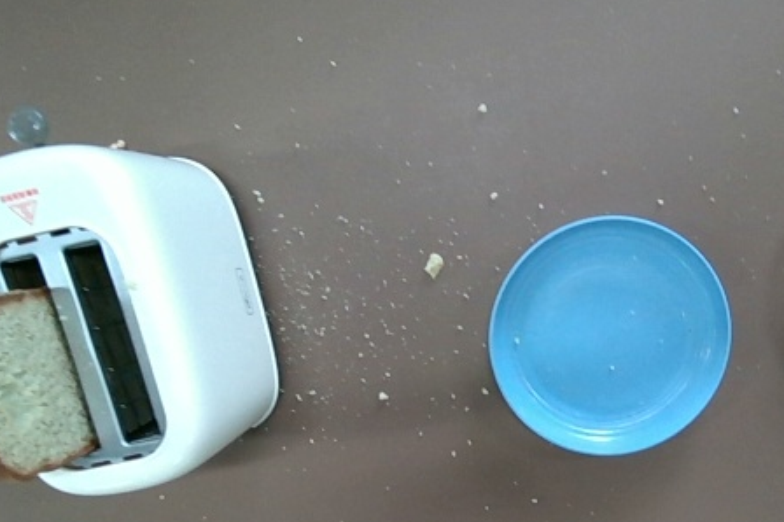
is the blue plate near (611,312) thinner than 50 centimeters across -> yes
Compute the depth of the toaster near (128,233) in camera coordinates. In centimeters, please. Roughly is fine. -> Maybe 41 centimeters.
what is distance of the blue plate near (611,312) to the camera
In centimeters, please. Roughly is fine. -> I'd estimate 56 centimeters.
